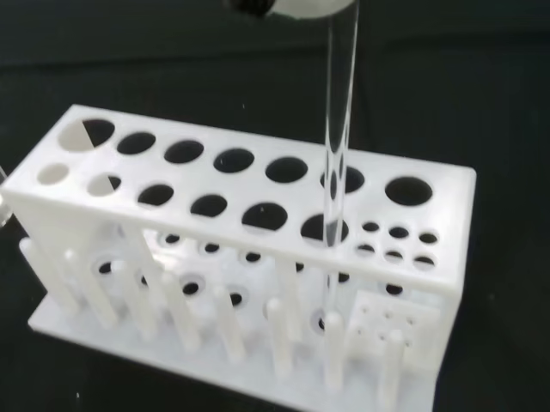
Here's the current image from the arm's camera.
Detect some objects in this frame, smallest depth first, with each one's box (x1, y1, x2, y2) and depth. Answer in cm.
1. clear glass object: [323, 0, 358, 313], 19.5 cm
2. white test tube rack: [0, 106, 475, 412], 33.6 cm
3. clear glass object: [0, 167, 13, 227], 37.3 cm

